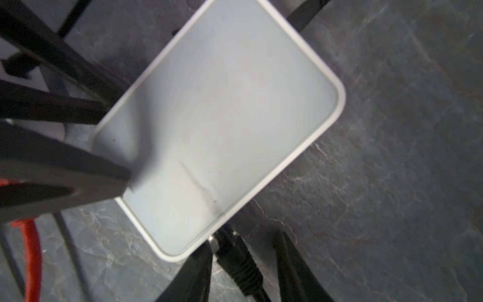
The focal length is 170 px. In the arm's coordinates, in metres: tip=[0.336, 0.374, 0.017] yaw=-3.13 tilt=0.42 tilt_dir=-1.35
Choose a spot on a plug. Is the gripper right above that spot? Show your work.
Plug: at (235, 261)
Spot straight below the gripper: (242, 241)
Offset right in the picture ≈ -0.003 m
Offset up in the picture ≈ -0.005 m
Picture right, in the arm's axes = (cos(yaw), sin(yaw)) = (cos(-3.13), sin(-3.13)) = (-1.000, -0.012)
Picture up, in the arm's axes = (-sin(yaw), cos(yaw)) = (0.012, -1.000)
Move = offset right · picture right + offset up · picture up = -0.003 · (-1.000, -0.012) + (-0.005) · (0.012, -1.000) = (0.003, 0.005) m
New position = tip + move = (0.336, 0.374) + (0.003, 0.005) = (0.339, 0.379) m
Length of the move = √(0.003² + 0.005²) = 0.006 m
Lined up (within 0.02 m)? 0.006 < 0.02, so yes
